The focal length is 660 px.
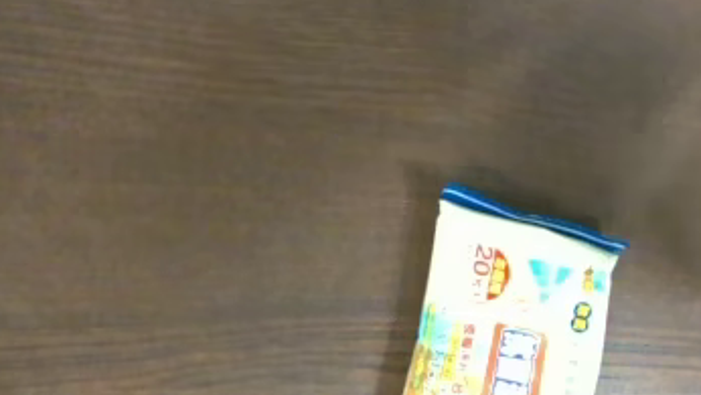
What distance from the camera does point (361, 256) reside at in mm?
413

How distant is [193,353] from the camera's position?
382mm

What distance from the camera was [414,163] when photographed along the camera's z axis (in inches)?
16.84

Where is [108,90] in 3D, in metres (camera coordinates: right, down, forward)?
(-0.140, -0.062, 0.382)

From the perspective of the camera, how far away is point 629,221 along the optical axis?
0.466 m

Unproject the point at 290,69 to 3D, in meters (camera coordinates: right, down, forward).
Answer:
(-0.037, -0.078, 0.412)

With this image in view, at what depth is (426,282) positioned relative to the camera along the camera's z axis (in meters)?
0.423

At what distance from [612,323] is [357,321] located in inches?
7.28

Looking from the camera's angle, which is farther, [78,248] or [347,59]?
[347,59]

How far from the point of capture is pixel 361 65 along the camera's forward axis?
1.390 ft

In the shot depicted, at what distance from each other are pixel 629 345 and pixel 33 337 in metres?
0.387

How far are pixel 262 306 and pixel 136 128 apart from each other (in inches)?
5.05

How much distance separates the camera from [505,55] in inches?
17.78

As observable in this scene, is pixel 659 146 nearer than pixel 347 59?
No

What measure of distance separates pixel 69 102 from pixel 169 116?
56 millimetres

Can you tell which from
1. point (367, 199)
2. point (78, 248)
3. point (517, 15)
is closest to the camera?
point (78, 248)

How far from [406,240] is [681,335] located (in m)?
0.221

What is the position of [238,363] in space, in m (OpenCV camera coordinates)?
(-0.067, 0.100, 0.388)

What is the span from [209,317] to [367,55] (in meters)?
0.191

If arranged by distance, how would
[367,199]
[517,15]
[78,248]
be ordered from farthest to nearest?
[517,15]
[367,199]
[78,248]

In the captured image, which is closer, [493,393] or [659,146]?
[493,393]

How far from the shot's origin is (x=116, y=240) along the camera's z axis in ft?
1.234

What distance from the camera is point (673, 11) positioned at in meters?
0.491
